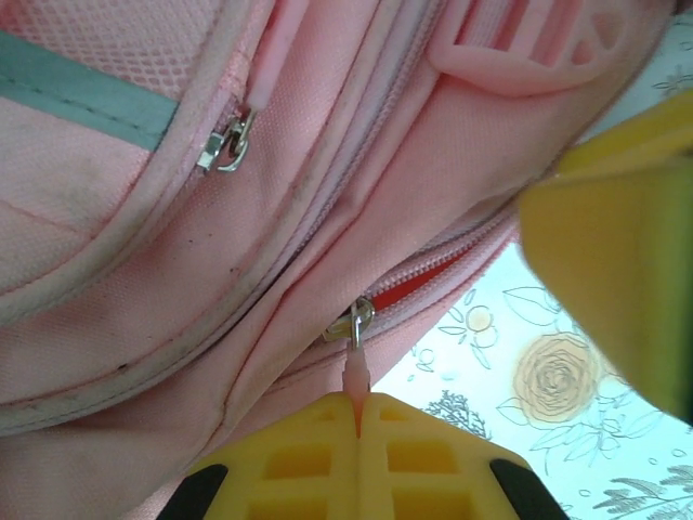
Between point <523, 169> and point <309, 455>, the nearer to the camera turns out to be point <309, 455>.
As the crow flies, point <2, 244> to point <523, 169> is 10.5 centimetres.
Of point <267, 374> and point <2, 244>, nearest the camera position is point <2, 244>.
From the look of it, point <323, 28> is 8.6 centimetres from the camera.
